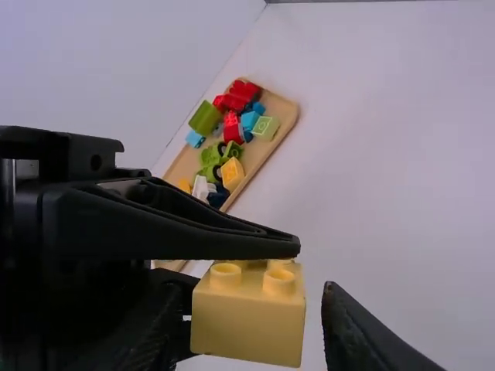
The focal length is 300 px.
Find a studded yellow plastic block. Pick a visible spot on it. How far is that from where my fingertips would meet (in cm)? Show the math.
Where the fingertips would meet: pixel (250, 300), depth ~ 9.5 cm
Studded yellow plastic block: pixel (247, 321), depth ~ 8.5 cm
Ahead = object depth - fingertip depth = 8.5 - 9.5 = -1.0 cm
Right of the fingertips ~ -0.1 cm
Down from the fingertips ~ 0.2 cm
Total distance = sqrt(ahead**2 + right**2 + down**2) = sqrt((-1.0)**2 + (-0.1)**2 + 0.2**2) = 1.0 cm
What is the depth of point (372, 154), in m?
0.345
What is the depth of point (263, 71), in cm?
60.9
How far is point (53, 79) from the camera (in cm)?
63.4
